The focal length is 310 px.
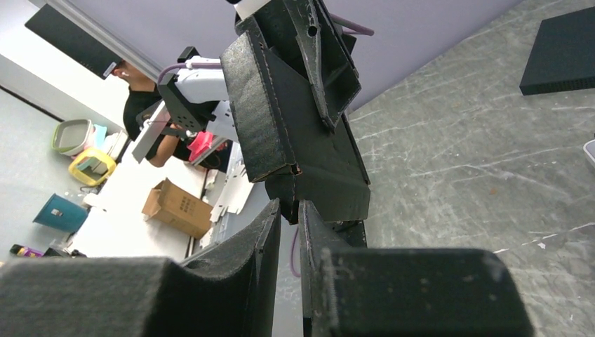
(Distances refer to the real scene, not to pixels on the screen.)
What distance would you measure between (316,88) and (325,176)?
0.242ft

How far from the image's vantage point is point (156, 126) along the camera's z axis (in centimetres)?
100.7

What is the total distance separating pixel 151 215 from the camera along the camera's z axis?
2706 millimetres

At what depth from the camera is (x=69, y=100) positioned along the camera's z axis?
9.111ft

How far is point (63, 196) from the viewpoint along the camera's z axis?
8.659 ft

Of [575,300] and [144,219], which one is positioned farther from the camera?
[144,219]

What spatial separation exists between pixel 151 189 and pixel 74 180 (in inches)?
25.83

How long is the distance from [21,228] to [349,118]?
2.81 m

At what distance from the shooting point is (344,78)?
0.27m

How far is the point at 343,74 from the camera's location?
26.4 cm

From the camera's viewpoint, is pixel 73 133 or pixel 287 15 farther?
pixel 73 133

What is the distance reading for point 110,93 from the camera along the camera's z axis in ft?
10.02

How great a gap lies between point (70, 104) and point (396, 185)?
10.755 ft

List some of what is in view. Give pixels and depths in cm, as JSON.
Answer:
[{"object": "box", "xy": [309, 147], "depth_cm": 17.5}, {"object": "black slab", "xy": [561, 49], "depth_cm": 49.7}]

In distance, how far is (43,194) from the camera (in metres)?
2.53

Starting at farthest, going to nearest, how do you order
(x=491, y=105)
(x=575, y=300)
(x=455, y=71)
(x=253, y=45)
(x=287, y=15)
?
1. (x=455, y=71)
2. (x=491, y=105)
3. (x=575, y=300)
4. (x=287, y=15)
5. (x=253, y=45)

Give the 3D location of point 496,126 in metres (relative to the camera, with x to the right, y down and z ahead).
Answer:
(0.341, -0.071, 0.532)

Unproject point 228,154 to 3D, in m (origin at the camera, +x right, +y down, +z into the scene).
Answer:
(-0.381, -0.063, 1.557)
